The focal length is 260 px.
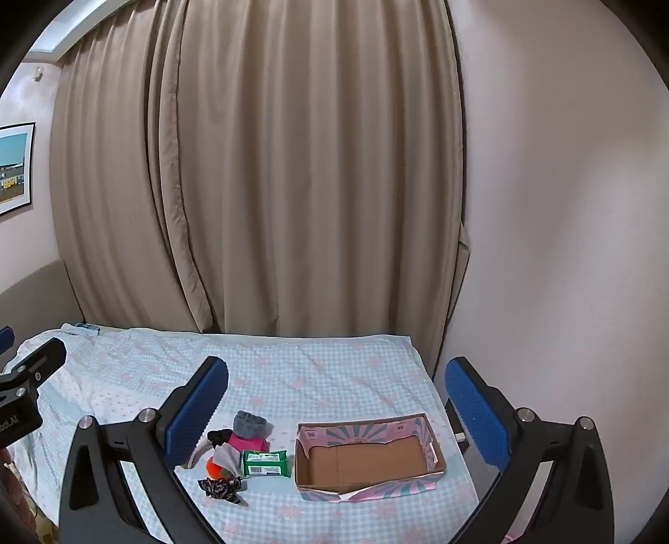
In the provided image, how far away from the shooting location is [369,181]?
33.03 inches

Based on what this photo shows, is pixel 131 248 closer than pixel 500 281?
No

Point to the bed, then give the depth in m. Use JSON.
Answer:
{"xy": [314, 368], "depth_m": 0.842}

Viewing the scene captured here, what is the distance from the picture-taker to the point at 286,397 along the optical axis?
2.438 feet

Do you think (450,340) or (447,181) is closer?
(447,181)

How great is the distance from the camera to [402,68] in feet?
2.154

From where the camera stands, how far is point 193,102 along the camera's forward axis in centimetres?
65.6

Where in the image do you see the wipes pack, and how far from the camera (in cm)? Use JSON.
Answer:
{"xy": [266, 463], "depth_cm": 48.6}

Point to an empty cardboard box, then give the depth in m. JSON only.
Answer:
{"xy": [368, 458], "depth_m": 0.529}

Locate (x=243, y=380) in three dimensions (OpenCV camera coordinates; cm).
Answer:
(-31.5, 33.1, 79.3)

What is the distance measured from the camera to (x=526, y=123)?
437 mm

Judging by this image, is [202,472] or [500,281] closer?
[202,472]

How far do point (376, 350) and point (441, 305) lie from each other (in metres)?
0.340

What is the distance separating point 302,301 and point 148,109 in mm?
1013

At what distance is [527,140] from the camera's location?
45.6cm

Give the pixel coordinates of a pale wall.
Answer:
(565,251)

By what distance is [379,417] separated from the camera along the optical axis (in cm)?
66.5

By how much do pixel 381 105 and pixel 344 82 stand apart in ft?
0.481

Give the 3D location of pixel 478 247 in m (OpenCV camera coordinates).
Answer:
(0.495, -0.123, 0.789)

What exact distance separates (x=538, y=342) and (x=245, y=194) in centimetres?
99.6

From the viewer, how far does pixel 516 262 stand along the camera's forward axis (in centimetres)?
59.2
